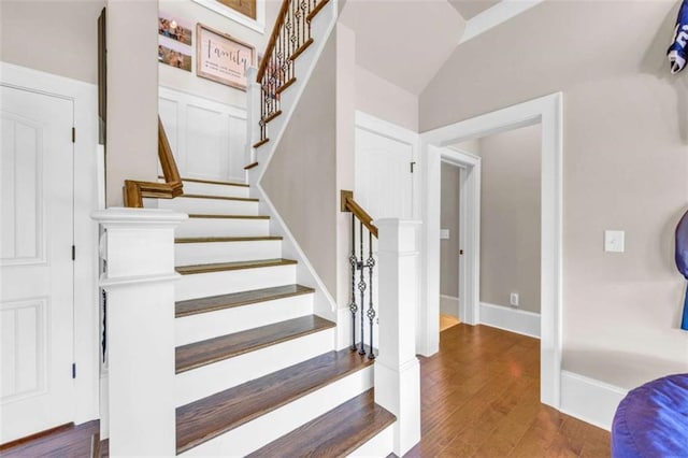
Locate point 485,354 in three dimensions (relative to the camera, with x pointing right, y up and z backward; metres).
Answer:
(1.37, -1.22, -2.92)

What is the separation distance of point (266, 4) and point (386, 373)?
4.57m

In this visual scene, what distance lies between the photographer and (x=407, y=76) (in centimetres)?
265

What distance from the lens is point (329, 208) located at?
204 centimetres

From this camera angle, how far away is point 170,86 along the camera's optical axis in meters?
3.25

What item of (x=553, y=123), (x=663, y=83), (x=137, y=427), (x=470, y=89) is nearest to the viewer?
(x=137, y=427)

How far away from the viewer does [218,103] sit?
3605 mm

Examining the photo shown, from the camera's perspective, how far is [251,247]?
2.38 metres

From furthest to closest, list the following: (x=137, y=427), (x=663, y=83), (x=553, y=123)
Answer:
(x=553, y=123) > (x=663, y=83) > (x=137, y=427)

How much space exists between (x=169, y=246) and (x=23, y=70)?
1879 millimetres

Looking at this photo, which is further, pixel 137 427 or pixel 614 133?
pixel 614 133

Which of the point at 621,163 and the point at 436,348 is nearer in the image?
the point at 621,163

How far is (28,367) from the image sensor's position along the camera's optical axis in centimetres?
187

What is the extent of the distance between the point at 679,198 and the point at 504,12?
1.74 metres

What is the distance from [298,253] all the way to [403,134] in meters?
1.45

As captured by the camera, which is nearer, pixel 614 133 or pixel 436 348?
pixel 614 133

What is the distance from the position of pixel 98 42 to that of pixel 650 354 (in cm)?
398

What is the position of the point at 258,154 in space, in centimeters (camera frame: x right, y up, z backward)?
(-85, 74, -298)

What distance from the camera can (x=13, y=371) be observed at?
1827 mm

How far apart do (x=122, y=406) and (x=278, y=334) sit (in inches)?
34.2

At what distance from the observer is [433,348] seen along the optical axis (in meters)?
2.94

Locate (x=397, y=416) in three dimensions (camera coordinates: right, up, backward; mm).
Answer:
(285, -1006, -1610)

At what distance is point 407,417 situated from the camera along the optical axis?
5.40 feet
